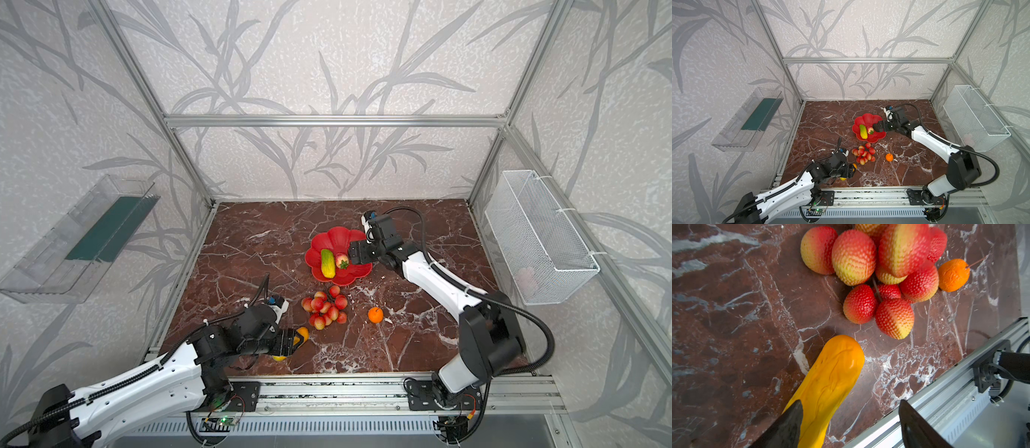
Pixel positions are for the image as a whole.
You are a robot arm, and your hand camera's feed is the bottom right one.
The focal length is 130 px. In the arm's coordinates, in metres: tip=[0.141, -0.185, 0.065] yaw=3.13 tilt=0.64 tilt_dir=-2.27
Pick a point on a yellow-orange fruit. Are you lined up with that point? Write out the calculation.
Yellow-orange fruit: at (832, 375)
Spot straight below the gripper: (840, 397)
Offset right in the image ≈ -0.007 m
Offset up in the image ≈ 0.019 m
Image right, in the arm's axes = (cos(yaw), sin(yaw)) = (cos(3.13), sin(3.13)) = (-1.000, 0.012)
Image up, in the arm's axes = (-sin(yaw), cos(yaw)) = (-0.012, -1.000)
Move = offset right × image right + offset up × image up = -0.007 × (-1.000, 0.012) + 0.019 × (-0.012, -1.000) = (0.007, -0.019) m
Goal = tip + move = (0.141, -0.185) + (0.007, -0.019) = (0.148, -0.204) m
Distance to move = √(0.007² + (-0.019)²) = 0.02025 m
Lined up (within 0.02 m)? 0.02025 ≥ 0.02, so no
